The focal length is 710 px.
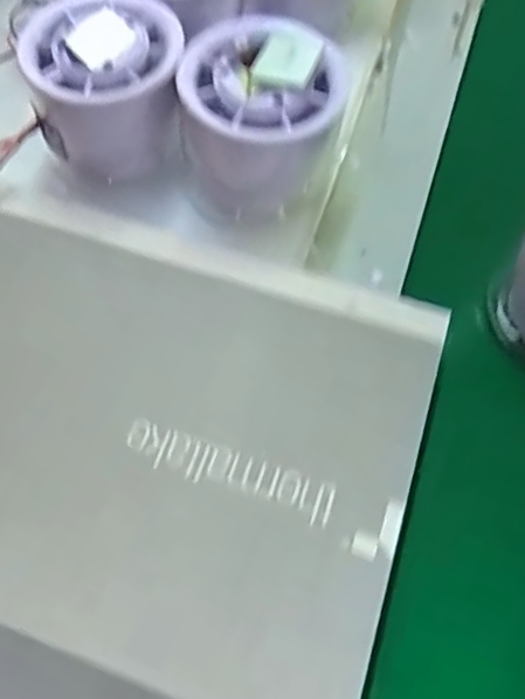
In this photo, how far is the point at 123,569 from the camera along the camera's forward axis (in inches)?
8.26

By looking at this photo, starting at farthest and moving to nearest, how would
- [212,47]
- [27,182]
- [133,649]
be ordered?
[27,182]
[212,47]
[133,649]

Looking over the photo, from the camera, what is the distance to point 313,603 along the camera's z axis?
0.206 m

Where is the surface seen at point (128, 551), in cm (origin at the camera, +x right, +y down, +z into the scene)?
(-4.0, 5.9, 21.2)

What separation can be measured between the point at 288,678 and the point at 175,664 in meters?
0.030

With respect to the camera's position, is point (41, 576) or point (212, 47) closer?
point (41, 576)

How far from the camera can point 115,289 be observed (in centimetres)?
25.1

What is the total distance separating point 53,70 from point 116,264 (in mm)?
71

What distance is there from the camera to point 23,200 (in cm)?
26.2

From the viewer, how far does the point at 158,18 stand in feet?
0.808

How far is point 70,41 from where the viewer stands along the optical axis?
0.239 metres

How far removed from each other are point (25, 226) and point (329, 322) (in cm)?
11.6

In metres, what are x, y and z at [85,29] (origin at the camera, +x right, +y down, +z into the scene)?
(-0.062, -0.113, 0.239)

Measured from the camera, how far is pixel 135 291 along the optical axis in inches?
9.86

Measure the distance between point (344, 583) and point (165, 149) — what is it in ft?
0.561

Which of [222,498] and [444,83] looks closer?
[222,498]

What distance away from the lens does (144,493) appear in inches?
8.60

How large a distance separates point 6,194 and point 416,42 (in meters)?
0.214

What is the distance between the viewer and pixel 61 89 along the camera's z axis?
0.753 feet

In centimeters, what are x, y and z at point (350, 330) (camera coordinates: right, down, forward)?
(2.9, -0.7, 24.4)

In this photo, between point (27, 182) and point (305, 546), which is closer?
point (305, 546)

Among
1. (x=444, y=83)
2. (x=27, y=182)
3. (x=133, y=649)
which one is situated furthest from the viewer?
(x=444, y=83)

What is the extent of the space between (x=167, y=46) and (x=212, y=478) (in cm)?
14.8
